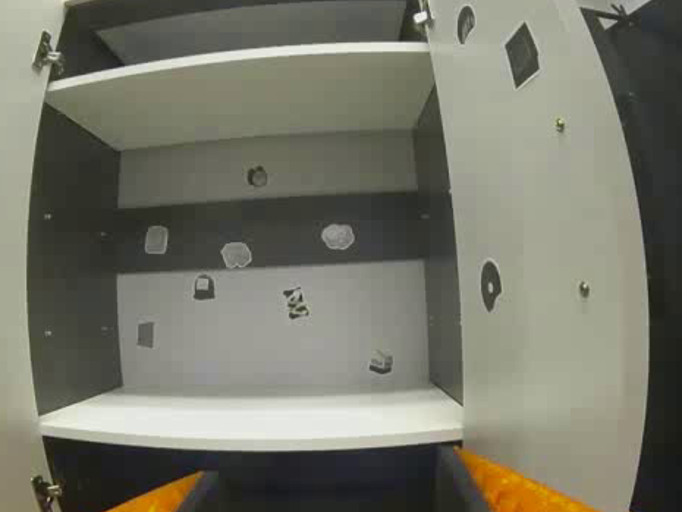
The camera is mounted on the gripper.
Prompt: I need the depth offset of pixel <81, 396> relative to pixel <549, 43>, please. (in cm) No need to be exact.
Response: 34

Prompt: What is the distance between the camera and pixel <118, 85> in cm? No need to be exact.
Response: 52

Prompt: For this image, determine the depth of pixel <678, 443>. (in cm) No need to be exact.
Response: 93

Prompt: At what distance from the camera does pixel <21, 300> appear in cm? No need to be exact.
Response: 45

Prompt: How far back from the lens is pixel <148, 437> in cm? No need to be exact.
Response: 45

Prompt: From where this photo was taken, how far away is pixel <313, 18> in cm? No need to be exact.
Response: 66

